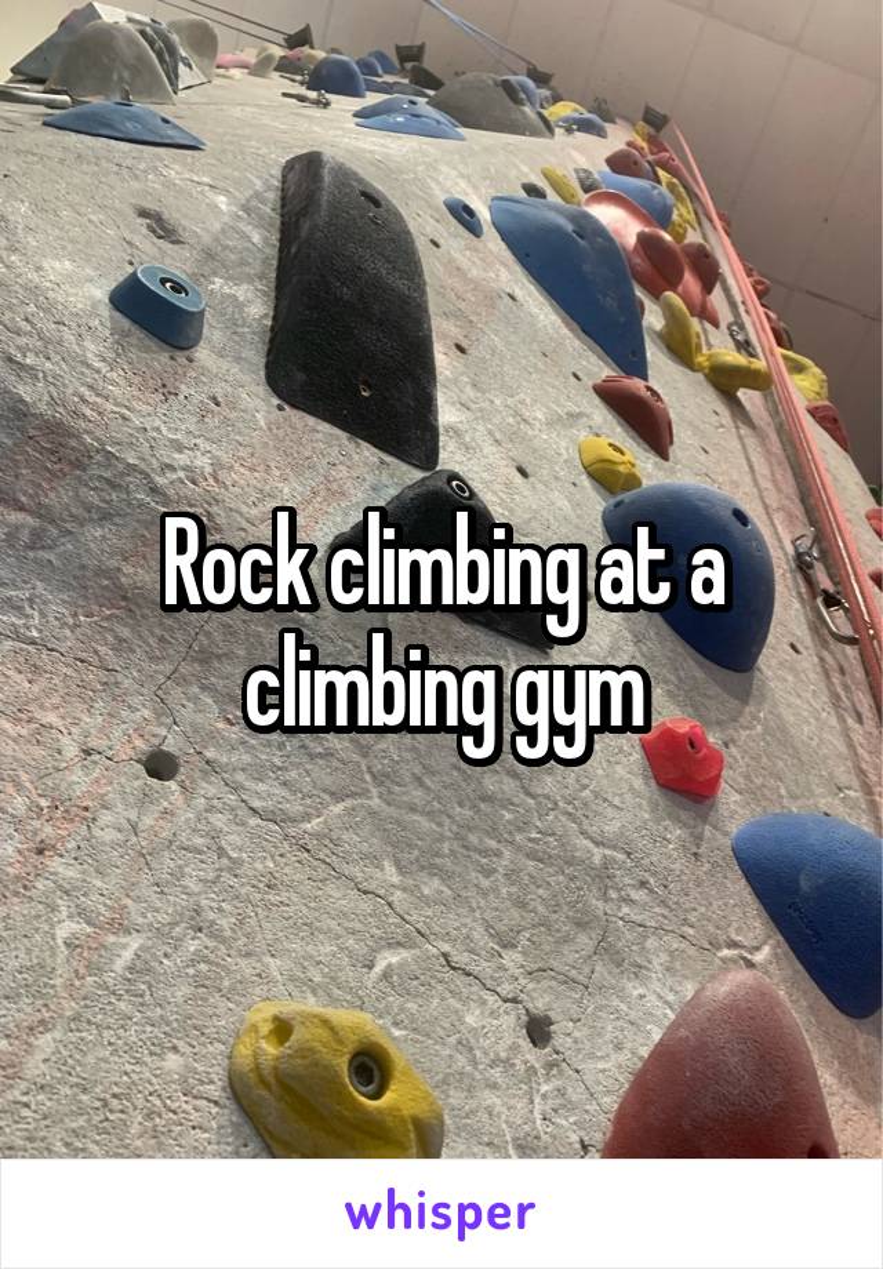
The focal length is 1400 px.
Depth to the red climbing hold located at (727, 1083), please. (in meters) Digits only.
1.14
At what distance from the camera does the pink climbing hold located at (683, 757) appear (meters)? Digits only.
1.45
What depth does the camera see the large black climbing hold located at (352, 313) at (meters)? Digits only.
1.63
Depth reading at the blue climbing hold located at (690, 533) (meters)? Digits only.
1.67
So how far away from us is the yellow climbing hold located at (331, 1086) in this picture (meters)? Digits only.
1.05
Give me the range from the camera to the surface at (113, 948). (in meters) Digits only.
1.09
